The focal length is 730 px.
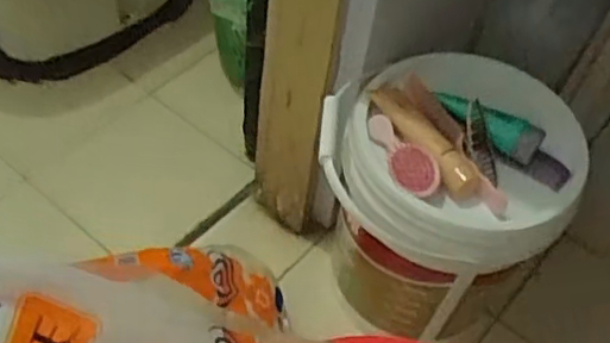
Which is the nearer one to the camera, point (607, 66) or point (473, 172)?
point (473, 172)

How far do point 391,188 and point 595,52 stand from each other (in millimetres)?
557

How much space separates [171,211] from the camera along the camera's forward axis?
138.8 cm

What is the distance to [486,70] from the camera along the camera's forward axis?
40.46 inches

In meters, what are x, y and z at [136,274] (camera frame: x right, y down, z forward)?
(-0.200, 0.122, 0.855)

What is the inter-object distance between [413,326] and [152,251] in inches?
16.59

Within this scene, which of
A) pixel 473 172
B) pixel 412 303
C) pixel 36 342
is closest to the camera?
pixel 36 342

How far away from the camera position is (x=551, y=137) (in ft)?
3.337

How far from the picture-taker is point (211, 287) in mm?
937

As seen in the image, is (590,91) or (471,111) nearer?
(471,111)

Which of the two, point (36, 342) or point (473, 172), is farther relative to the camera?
point (473, 172)

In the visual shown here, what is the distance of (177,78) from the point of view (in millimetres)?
1524

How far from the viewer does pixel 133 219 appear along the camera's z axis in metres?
1.382

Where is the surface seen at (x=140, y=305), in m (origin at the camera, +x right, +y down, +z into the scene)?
(-0.194, 0.158, 0.856)

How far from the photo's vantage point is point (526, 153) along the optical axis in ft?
3.009

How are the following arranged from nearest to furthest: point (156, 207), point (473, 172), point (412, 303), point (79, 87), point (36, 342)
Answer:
1. point (36, 342)
2. point (473, 172)
3. point (412, 303)
4. point (156, 207)
5. point (79, 87)

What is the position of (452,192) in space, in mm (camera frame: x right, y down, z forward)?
(180, 25, 902)

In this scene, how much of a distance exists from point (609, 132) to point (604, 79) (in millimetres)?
92

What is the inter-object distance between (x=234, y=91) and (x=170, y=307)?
0.783m

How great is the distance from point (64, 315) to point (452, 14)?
822mm

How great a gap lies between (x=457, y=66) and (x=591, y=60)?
1.169 ft

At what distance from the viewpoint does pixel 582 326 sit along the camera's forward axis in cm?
140.5

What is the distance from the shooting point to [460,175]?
2.892 feet
